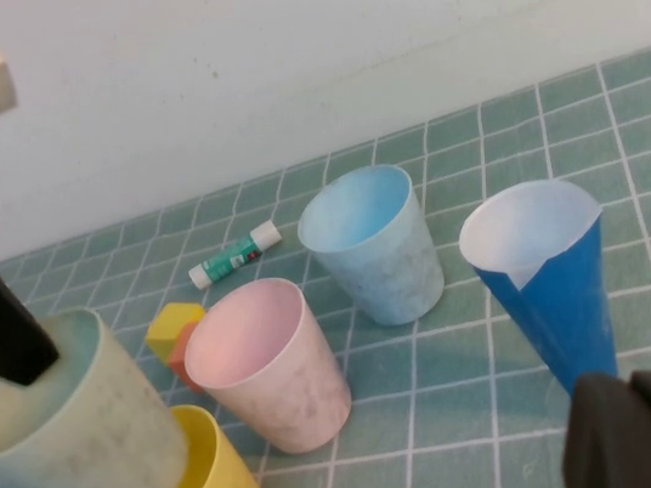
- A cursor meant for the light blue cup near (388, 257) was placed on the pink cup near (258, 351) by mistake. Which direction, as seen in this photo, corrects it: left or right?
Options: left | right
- right
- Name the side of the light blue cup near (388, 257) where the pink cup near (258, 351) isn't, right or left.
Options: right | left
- right
